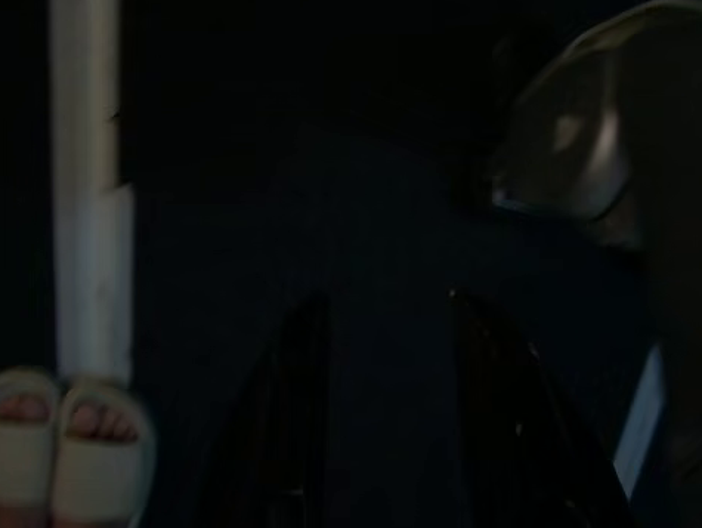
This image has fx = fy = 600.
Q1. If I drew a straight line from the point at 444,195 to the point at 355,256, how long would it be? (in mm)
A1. Around 109 mm.

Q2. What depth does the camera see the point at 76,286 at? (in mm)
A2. Around 619 mm.

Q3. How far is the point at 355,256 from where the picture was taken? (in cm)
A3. Around 61.9 cm.

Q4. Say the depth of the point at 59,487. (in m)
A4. About 0.605 m.

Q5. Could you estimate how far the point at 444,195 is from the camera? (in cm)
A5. It's roughly 60.9 cm from the lens.

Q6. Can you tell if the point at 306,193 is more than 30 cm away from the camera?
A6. Yes.

